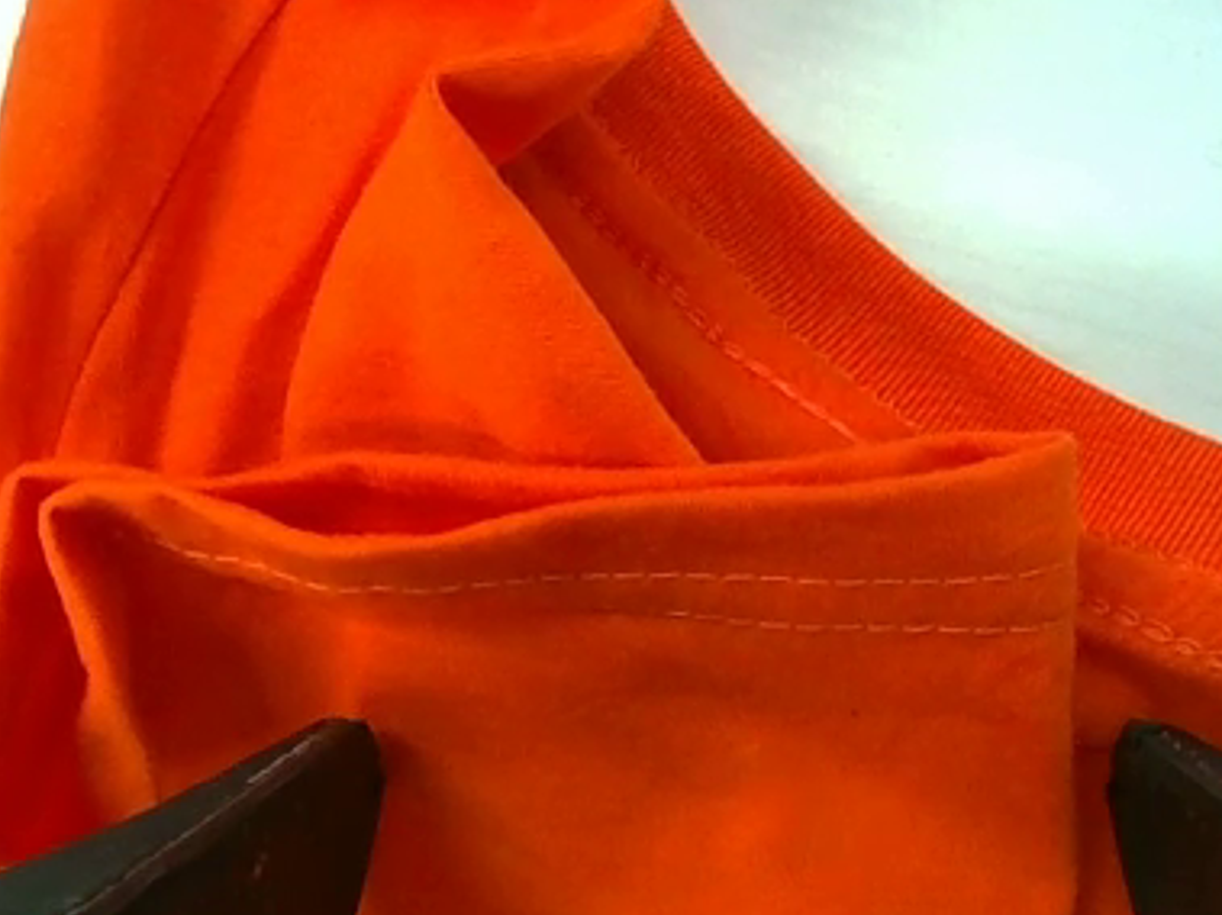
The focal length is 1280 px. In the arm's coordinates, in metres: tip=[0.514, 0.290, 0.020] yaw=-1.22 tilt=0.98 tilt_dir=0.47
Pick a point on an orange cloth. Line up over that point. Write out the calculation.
Orange cloth: at (436, 385)
Going straight down, the gripper lands at: (737, 749)
Error right in the picture ≈ -0.031 m
Error up in the picture ≈ 0.041 m
Picture right, in the arm's axes = (cos(yaw), sin(yaw)) = (cos(-1.22), sin(-1.22)) = (0.344, -0.939)
Picture up, in the arm's axes = (-sin(yaw), cos(yaw)) = (0.939, 0.344)
Move = error right × picture right + error up × picture up = -0.031 × (0.344, -0.939) + 0.041 × (0.939, 0.344) = (0.028, 0.043) m
New position = tip + move = (0.514, 0.290) + (0.028, 0.043) = (0.542, 0.333) m
Length of the move = √(0.028² + 0.043²) = 0.051 m
Lined up before moving (within 0.02 m)? 0.051 ≥ 0.02, so no
